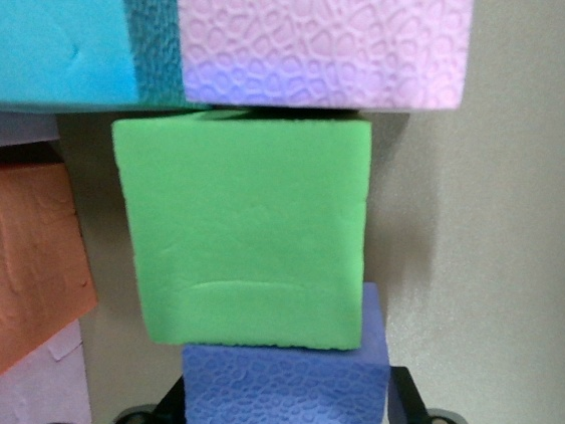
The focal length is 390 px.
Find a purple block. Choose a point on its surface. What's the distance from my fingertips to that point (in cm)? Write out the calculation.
Where the fingertips would meet: at (299, 392), depth ≈ 16.4 cm
Purple block: at (286, 406), depth ≈ 11.0 cm
Forward = object depth − fingertip depth = 11.0 − 16.4 = -5.4 cm
Right of the fingertips ≈ 0.0 cm
Down from the fingertips ≈ -1.7 cm
Straight-line distance = √(forward² + right² + down²) = √((-5.4)² + 0.0² + (-1.7)²) = 5.7 cm
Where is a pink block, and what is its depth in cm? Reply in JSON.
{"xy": [321, 50], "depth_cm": 7.5}
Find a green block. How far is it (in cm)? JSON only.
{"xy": [240, 230], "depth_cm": 9.2}
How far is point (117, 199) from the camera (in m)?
0.15
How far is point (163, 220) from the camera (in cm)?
9.1
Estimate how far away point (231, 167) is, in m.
0.09
